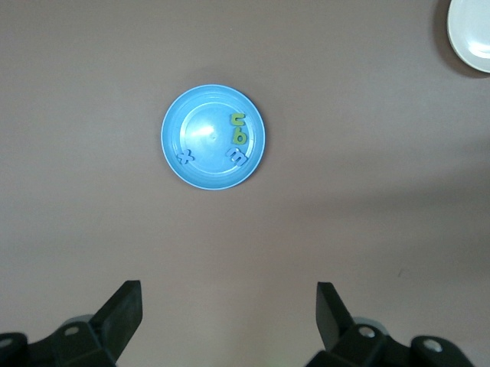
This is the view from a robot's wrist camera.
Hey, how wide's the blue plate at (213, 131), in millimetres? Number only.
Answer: 198
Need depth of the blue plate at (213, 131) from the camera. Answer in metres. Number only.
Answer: 0.581
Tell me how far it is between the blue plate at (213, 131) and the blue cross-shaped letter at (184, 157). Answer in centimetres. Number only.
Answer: 7.5
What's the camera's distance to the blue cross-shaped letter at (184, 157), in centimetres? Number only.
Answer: 58.6
